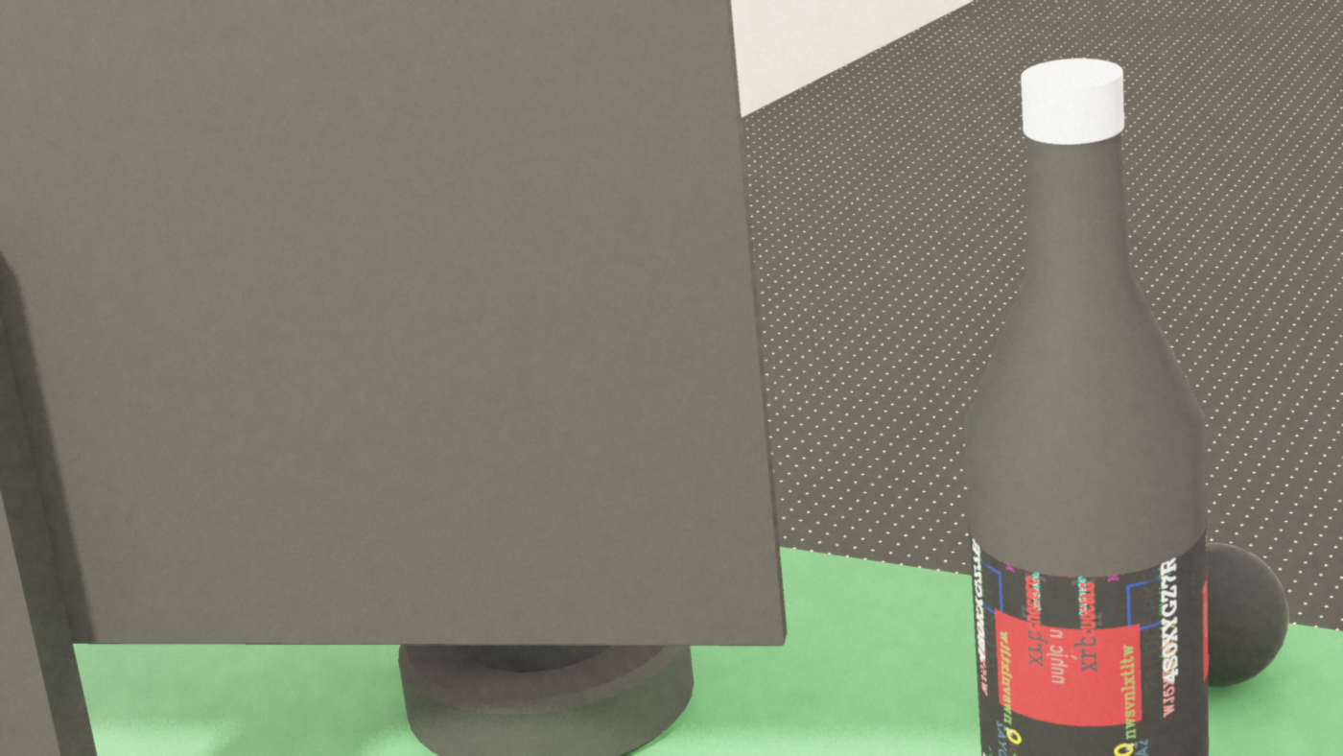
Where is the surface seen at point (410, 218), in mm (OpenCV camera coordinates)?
(-80, -49, 761)

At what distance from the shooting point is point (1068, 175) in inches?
29.29

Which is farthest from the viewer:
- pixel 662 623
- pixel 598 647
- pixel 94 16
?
pixel 598 647

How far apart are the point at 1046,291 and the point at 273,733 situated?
16.66 inches

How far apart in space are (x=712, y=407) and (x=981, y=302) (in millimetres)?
3136

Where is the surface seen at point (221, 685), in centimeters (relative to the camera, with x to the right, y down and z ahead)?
(-19.4, 13.2, 106.8)

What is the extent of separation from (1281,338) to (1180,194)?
64.4cm

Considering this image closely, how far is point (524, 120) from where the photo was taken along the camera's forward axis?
0.741 metres

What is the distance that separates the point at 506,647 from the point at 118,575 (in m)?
0.195

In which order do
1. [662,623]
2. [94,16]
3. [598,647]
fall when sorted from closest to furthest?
[94,16] → [662,623] → [598,647]

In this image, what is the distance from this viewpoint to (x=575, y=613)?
0.809 meters

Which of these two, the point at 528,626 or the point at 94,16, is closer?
the point at 94,16

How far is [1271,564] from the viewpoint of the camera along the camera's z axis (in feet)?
9.896

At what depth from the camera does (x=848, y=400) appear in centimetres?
357.8

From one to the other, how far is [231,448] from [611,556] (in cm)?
12.8

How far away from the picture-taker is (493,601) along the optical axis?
0.812m

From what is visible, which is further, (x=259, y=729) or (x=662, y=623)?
(x=259, y=729)

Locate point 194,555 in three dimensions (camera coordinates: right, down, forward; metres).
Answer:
(-0.159, 0.059, 0.825)

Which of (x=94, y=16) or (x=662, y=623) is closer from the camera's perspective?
(x=94, y=16)

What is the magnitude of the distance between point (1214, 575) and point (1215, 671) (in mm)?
38

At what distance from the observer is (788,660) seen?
1041mm

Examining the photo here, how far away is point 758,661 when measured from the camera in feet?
3.422

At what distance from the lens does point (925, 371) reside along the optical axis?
3.645 meters
